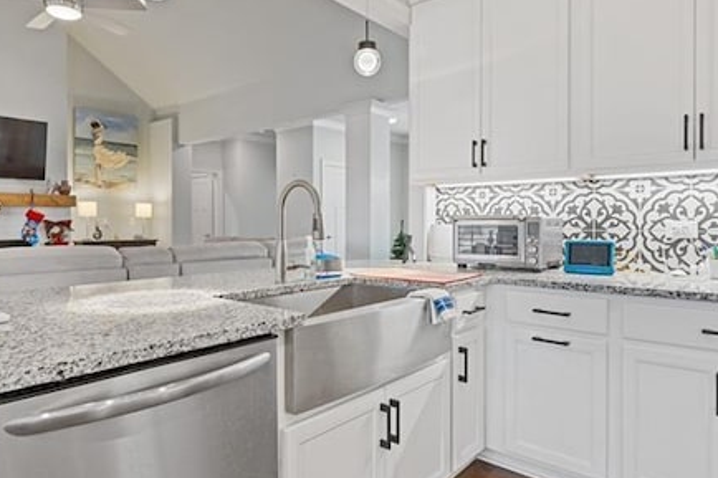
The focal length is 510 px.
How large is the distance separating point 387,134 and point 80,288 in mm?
4670

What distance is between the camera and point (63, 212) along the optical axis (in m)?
7.00

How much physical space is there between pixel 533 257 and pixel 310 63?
4.57 metres

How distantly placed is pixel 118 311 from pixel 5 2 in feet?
23.9

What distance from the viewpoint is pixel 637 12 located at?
95.6 inches

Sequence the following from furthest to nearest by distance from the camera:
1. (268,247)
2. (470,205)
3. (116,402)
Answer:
(268,247) > (470,205) > (116,402)

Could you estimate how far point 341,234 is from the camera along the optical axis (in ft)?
24.7

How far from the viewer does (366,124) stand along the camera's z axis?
5.81m

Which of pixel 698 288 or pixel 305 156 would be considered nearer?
pixel 698 288

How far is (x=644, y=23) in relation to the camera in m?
2.42

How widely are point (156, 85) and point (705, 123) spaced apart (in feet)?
26.3

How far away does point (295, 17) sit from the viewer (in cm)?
576

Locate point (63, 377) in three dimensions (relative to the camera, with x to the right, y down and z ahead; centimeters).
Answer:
(-52, 24, 89)

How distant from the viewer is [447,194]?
3.50 metres

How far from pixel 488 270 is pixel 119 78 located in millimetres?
8072

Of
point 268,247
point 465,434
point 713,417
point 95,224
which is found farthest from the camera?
point 95,224

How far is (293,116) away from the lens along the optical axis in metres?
6.60

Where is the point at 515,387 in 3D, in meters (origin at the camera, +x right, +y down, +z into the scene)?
(0.73, 0.70, 2.41)

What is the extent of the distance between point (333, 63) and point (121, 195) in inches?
189

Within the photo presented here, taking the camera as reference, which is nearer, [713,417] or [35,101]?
[713,417]

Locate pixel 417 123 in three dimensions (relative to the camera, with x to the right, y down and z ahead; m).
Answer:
(0.38, -0.75, 3.27)

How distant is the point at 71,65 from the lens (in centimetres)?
806

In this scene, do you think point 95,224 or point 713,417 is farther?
point 95,224
